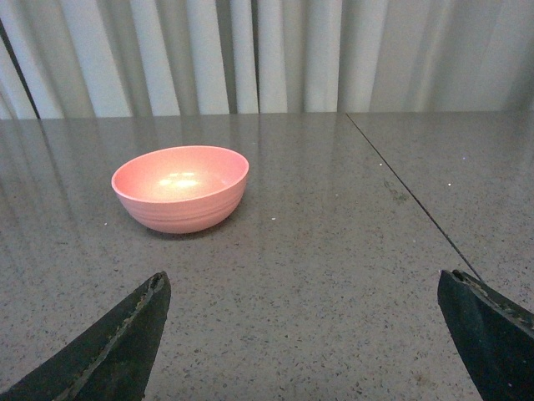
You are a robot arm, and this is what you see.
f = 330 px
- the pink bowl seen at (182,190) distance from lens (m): 0.395
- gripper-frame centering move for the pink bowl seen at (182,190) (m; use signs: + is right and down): (-0.110, 0.113)
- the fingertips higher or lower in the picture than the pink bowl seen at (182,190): lower
